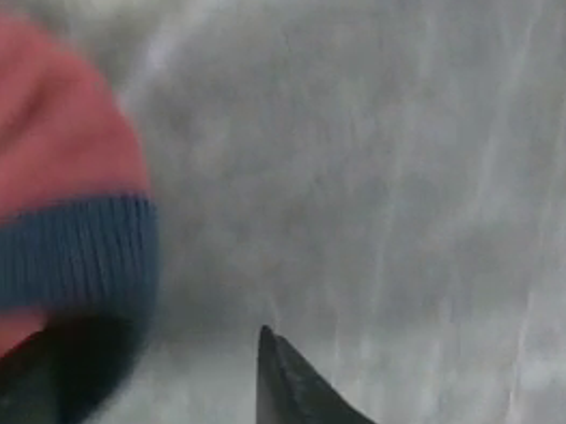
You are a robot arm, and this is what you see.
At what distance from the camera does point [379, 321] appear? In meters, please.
0.17
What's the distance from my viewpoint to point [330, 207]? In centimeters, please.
16
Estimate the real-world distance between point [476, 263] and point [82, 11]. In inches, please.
3
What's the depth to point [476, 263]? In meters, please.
0.17
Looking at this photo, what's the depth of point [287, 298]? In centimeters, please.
16
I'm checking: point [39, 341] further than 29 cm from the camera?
no
